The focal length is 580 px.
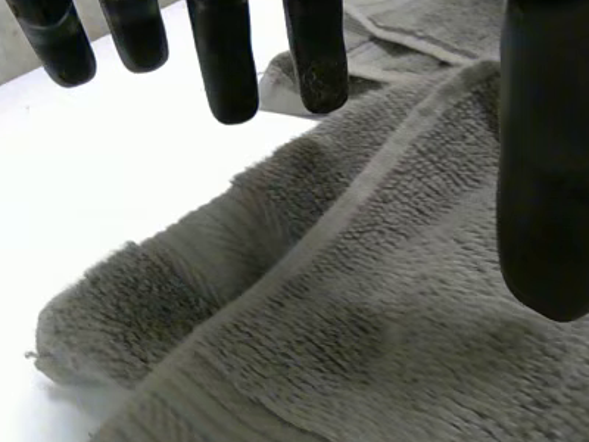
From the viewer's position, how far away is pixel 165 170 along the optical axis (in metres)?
0.411

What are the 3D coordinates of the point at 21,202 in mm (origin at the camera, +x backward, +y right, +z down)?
(-421, -196, -13)

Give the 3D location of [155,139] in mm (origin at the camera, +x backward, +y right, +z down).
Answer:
(-448, -106, -63)

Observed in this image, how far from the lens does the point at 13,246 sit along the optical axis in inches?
15.16

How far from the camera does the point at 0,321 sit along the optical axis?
33.7cm

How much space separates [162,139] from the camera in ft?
1.460

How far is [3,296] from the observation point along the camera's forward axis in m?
0.351

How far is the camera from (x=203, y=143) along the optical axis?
1.384ft

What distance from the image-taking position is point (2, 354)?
0.319m

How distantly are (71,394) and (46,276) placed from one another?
0.091 metres

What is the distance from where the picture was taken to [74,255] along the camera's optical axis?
36.4 centimetres

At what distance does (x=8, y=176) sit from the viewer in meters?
0.450

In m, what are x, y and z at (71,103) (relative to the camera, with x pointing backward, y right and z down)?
(-0.520, -0.197, -0.104)
